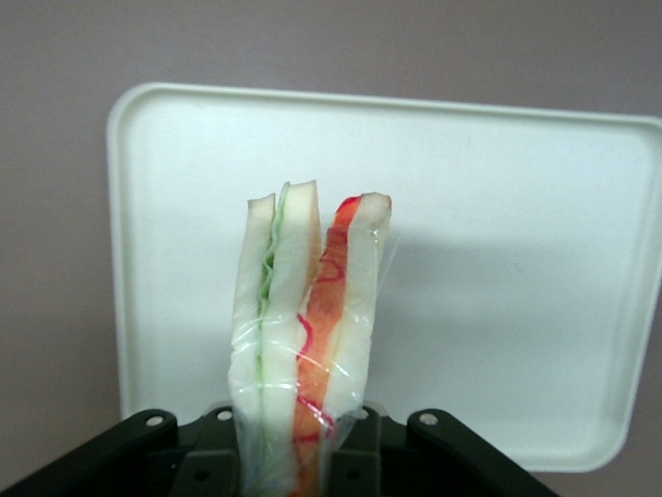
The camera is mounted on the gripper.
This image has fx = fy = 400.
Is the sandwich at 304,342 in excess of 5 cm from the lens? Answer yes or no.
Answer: Yes.
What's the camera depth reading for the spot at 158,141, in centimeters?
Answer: 26.2 cm or so.
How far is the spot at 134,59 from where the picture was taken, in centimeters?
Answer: I'd estimate 25.4 cm.
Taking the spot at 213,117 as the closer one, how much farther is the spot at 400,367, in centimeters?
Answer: The gap is 3.9 cm.
